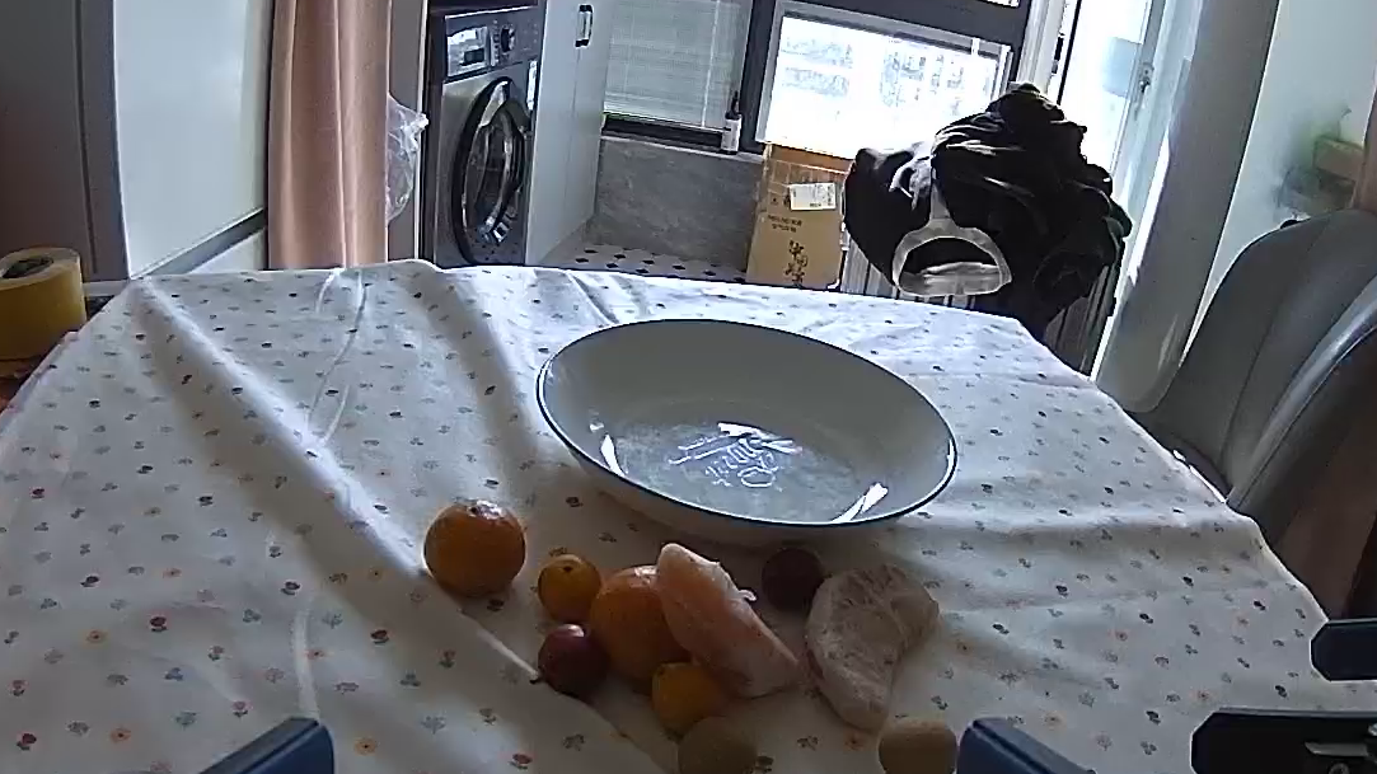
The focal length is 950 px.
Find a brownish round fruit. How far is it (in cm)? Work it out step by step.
Location: (472, 544)
Endpoints: (424, 549), (525, 549)
Span in the image = 525 - 424 = 101 px
Actual span ≈ 4.0 cm
Depth = focal length · actual span / span in the image = 950 · 4.0 / 101 = 37.6 cm
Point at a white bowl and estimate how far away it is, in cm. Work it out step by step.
Location: (726, 430)
Endpoints: (541, 405), (955, 462)
Span in the image = √((955 - 541)² + (462 - 405)²) = 418 px
Actual span ≈ 20.1 cm
Depth = focal length · actual span / span in the image = 950 · 20.1 / 418 = 45.7 cm
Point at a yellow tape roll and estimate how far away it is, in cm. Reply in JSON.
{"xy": [27, 298], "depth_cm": 48.9}
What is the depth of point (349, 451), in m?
0.45
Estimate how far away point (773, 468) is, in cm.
47.6
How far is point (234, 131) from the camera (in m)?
1.12
